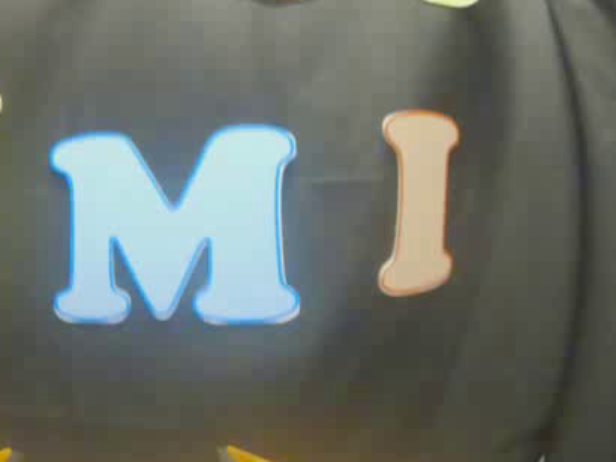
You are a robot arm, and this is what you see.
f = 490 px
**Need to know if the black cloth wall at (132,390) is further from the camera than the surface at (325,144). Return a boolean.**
false

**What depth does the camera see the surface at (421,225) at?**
Approximately 70 cm.

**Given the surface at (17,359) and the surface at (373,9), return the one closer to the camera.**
I'd say the surface at (17,359).

